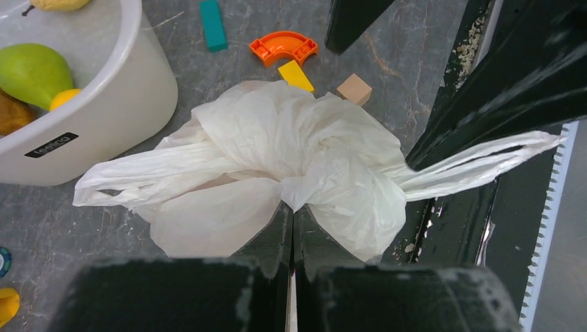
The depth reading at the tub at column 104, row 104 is 27.0 cm.
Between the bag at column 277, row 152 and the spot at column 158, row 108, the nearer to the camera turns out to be the bag at column 277, row 152.
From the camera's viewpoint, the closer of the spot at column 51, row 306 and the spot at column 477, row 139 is the spot at column 477, row 139.
